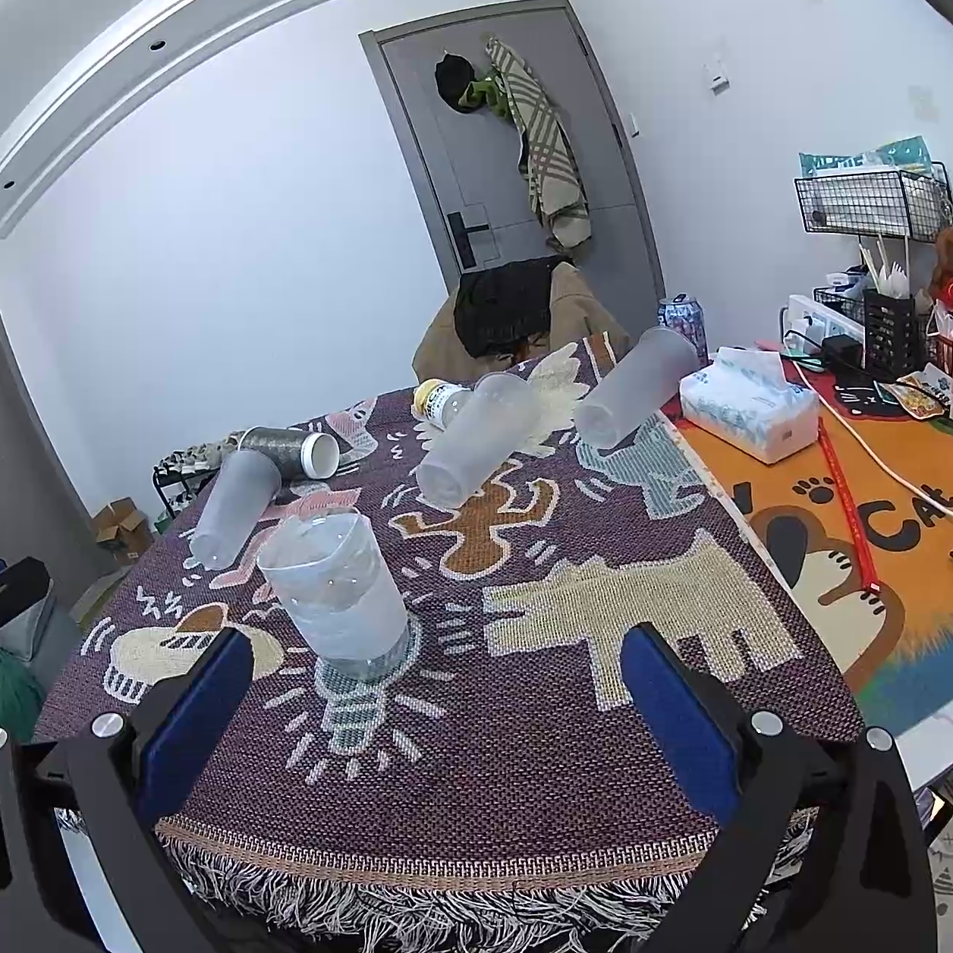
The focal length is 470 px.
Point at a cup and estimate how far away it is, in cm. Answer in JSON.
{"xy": [341, 589], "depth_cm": 25.2}
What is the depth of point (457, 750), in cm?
22.9
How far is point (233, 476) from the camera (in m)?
0.55
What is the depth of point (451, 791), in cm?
20.7
